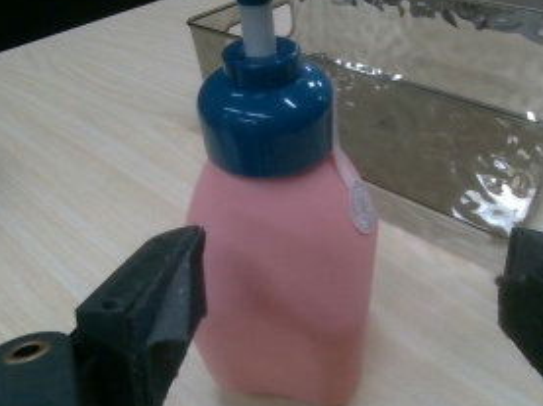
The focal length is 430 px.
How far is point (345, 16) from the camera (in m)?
0.392
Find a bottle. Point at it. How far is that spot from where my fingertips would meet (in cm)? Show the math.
Where the fingertips would meet: pixel (346, 246), depth ≈ 11.2 cm
Bottle: pixel (283, 210), depth ≈ 11.9 cm
Ahead = object depth - fingertip depth = 11.9 - 11.2 = 0.7 cm
Right of the fingertips ≈ -1.7 cm
Down from the fingertips ≈ -1.0 cm
Distance = √(ahead² + right² + down²) = √(0.7² + (-1.7)² + (-1.0)²) = 2.1 cm
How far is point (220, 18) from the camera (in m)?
0.327
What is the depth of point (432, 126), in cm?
22.5
